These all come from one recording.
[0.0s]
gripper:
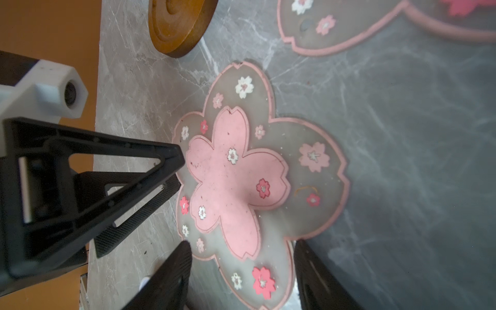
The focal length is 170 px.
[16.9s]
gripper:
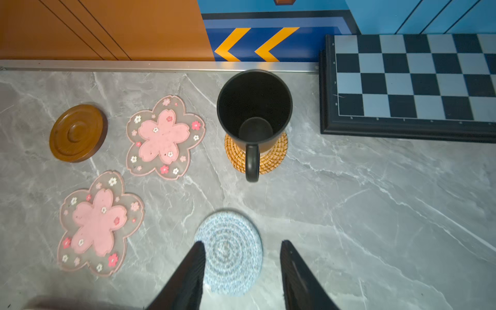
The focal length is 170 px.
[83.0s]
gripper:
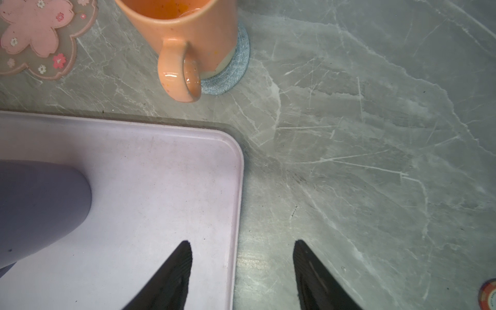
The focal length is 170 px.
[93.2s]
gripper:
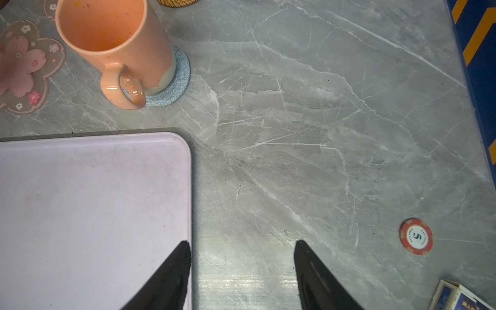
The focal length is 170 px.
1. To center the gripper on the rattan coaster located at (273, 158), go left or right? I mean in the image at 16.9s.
Right
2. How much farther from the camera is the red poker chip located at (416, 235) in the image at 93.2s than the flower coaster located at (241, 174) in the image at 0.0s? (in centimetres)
10.0 centimetres
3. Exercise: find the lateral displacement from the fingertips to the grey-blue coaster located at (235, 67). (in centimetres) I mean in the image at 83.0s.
0.5 centimetres left
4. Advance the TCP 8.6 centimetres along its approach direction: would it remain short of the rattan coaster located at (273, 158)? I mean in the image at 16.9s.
Yep
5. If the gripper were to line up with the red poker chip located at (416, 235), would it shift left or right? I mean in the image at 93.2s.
Right
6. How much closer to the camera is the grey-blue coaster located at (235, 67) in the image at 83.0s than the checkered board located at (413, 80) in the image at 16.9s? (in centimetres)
5.8 centimetres
